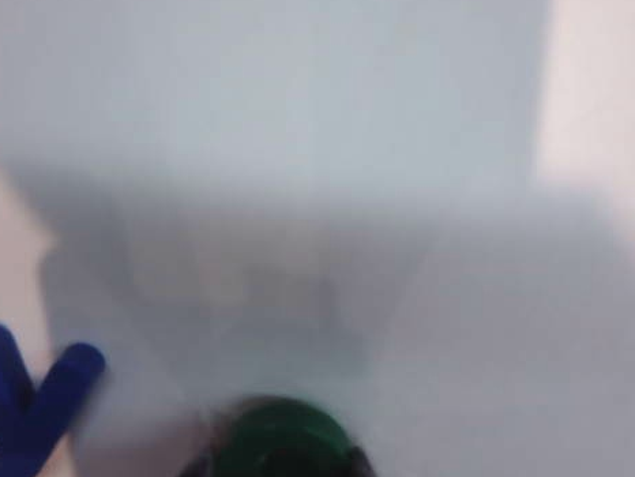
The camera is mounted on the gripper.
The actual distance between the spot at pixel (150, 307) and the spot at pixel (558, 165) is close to 7 cm.
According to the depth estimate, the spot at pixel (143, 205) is 10 cm from the camera.
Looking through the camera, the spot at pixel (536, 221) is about 9 cm away.
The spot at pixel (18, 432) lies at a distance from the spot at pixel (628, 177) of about 11 cm.
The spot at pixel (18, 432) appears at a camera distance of 11 cm.
